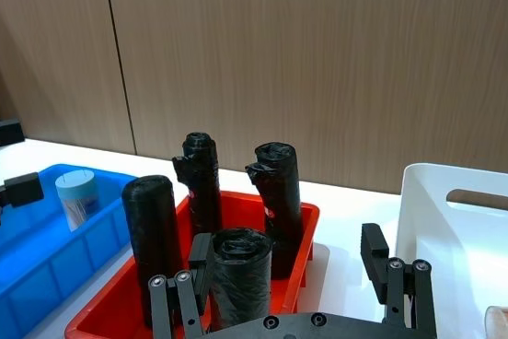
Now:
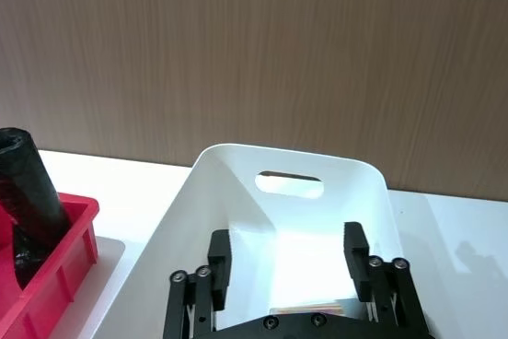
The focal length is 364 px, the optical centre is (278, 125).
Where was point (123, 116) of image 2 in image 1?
[308, 143]
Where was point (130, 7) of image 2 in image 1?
[327, 53]
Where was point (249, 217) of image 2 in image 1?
[437, 232]
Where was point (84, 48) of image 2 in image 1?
[284, 86]
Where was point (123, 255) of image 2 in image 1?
[330, 256]
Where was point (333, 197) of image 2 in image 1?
out of view
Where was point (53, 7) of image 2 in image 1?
[265, 56]
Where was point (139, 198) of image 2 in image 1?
[327, 213]
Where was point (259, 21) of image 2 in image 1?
[441, 59]
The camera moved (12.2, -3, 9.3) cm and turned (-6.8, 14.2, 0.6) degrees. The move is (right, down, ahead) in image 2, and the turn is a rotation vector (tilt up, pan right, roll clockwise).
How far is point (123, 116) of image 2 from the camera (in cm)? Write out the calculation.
Same point in image 1: (308, 143)
Lens distortion: small
Without the rotation = (308, 143) rotated by (6.8, -14.2, -0.6) degrees = (217, 100)
Disparity in x = 217 − 123 = 94 px
Pixels from centre = 217 − 278 = -61 px
Depth = (focal length × move right − pixels from centre × move ahead) / disparity = (364 × 12.2 − (-61) × 9.3) / 94 = (4440.8 − (-567.3)) / 94 = 5008.1 / 94 = 53.3 cm
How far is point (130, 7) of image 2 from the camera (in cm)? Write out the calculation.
Same point in image 1: (327, 53)
Lens distortion: small
Without the rotation = (327, 53) rotated by (6.8, -14.2, -0.6) degrees = (235, 7)
Disparity in x = 235 − 130 = 105 px
Pixels from centre = 235 − 278 = -43 px
Depth = (focal length × move right − pixels from centre × move ahead) / disparity = (364 × 12.2 − (-43) × 9.3) / 105 = (4440.8 − (-399.9)) / 105 = 4840.7 / 105 = 46.1 cm
